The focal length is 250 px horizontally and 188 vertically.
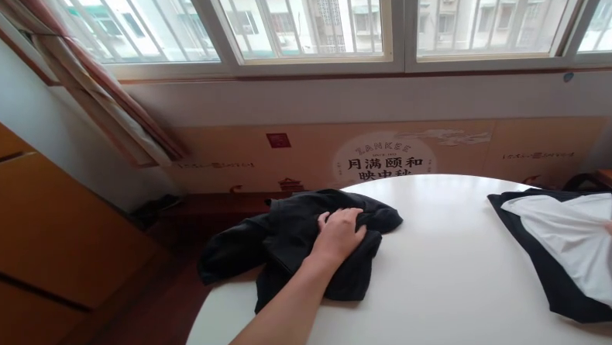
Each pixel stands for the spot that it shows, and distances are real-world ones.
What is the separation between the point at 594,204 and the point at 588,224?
0.07m

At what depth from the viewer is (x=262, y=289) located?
1.313ft

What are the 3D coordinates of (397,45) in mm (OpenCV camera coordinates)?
(385, -711, 1065)

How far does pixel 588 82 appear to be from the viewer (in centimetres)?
85.5

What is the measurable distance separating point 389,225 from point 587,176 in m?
1.40

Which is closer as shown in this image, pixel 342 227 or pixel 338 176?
pixel 342 227

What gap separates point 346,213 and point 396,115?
3.196ft

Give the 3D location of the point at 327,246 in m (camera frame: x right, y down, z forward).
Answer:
(0.031, 0.156, 0.390)

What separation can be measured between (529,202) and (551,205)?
1.58 inches

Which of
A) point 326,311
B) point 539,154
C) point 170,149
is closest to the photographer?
point 326,311

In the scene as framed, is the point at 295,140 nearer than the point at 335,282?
No

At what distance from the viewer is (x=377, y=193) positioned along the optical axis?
0.72m

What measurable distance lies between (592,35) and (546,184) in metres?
1.14

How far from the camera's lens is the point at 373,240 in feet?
1.36

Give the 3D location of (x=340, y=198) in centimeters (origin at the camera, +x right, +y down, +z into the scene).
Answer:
(7.0, 7.4, 52.7)

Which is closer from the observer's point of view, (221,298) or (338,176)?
(221,298)

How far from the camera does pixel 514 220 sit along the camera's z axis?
1.210 feet

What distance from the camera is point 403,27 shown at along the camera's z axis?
102.8 cm

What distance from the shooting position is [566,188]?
1.04 m

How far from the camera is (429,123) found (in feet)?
3.90

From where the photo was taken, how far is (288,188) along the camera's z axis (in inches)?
64.84

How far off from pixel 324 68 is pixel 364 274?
1.18 m

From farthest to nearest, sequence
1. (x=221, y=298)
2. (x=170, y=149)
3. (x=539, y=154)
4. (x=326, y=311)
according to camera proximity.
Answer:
(x=170, y=149), (x=539, y=154), (x=221, y=298), (x=326, y=311)
